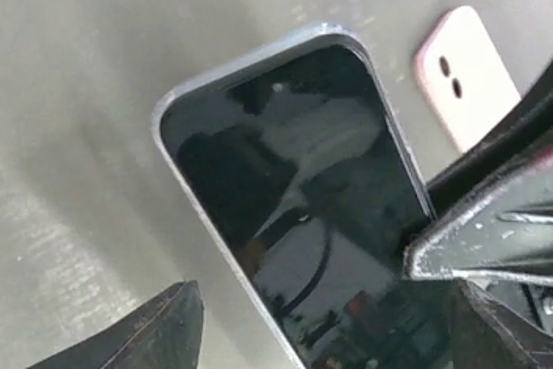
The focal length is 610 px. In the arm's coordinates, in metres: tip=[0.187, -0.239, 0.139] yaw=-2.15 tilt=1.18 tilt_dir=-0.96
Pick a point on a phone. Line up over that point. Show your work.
Phone: pixel (285, 146)
Going straight down, the gripper lands at: (109, 304)
Gap right in the picture: about 0.015 m
Gap up in the picture: about 0.048 m
Picture right, in the arm's axes = (cos(yaw), sin(yaw)) = (cos(-2.15), sin(-2.15)) = (-0.547, -0.837)
Picture up, in the arm's axes = (-sin(yaw), cos(yaw)) = (0.837, -0.547)
Move = gap right * picture right + gap up * picture up = 0.015 * (-0.547, -0.837) + 0.048 * (0.837, -0.547) = (0.032, -0.039) m
Target = tip + move = (0.187, -0.239) + (0.032, -0.039) = (0.219, -0.278) m
Distance to move = sqrt(0.032^2 + (-0.039)^2) = 0.050 m
Lined up to begin with (within 0.02 m)? 0.050 >= 0.02, so no
